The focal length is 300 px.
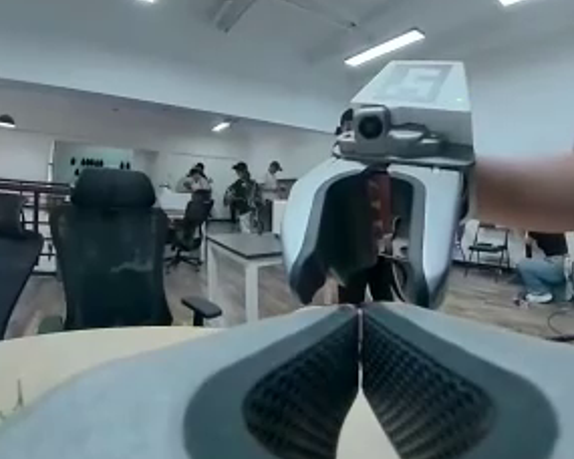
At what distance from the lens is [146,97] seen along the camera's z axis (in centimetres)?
358.3

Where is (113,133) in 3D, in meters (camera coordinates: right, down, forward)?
(-2.595, -1.273, 4.199)

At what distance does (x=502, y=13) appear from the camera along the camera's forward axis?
2.34m

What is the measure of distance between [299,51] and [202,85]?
5.619ft

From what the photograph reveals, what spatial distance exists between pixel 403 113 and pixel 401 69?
69 millimetres

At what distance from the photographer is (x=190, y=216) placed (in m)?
4.05

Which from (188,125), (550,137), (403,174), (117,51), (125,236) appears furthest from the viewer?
(188,125)

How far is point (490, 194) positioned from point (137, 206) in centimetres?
139.2

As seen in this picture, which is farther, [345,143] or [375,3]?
[375,3]

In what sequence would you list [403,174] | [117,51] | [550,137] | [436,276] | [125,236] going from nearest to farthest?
[436,276] → [403,174] → [125,236] → [550,137] → [117,51]

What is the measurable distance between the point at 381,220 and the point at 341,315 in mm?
141

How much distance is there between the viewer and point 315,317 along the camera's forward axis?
10.4 centimetres

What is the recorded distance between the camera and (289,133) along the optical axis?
524.4 centimetres

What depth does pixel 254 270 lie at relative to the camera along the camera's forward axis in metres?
1.78

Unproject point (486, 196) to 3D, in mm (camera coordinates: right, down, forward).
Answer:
(192, -25, 253)

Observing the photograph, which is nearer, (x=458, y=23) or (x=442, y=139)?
(x=442, y=139)

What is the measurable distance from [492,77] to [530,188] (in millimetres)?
4175

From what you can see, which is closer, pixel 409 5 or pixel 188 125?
pixel 409 5

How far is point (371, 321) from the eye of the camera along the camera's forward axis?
4.08 inches

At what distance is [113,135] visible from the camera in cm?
420.6

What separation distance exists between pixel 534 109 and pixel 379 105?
4004 mm

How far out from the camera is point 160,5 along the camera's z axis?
10.818 ft

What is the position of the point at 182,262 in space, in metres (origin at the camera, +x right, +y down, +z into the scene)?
(-1.483, 0.493, 4.447)
